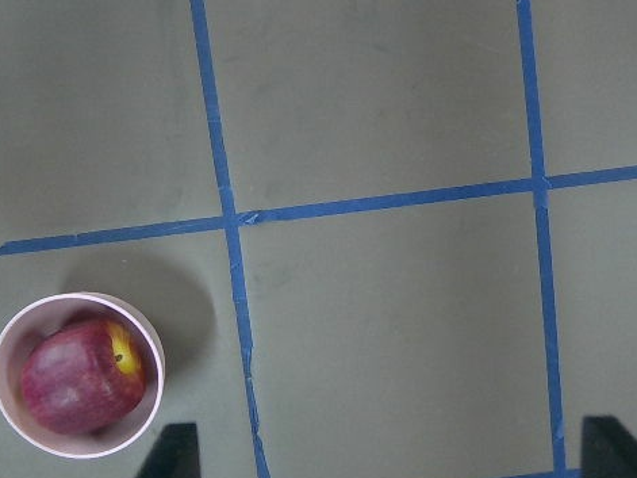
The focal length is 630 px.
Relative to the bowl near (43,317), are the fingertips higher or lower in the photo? lower
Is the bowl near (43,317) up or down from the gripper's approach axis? down
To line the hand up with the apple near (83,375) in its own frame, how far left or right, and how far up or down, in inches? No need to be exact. 8 to the left, then 3 down
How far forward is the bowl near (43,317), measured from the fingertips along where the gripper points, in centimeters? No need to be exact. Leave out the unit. 30
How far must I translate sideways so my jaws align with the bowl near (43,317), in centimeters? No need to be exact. 23 to the left
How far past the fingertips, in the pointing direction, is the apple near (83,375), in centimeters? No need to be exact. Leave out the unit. 27
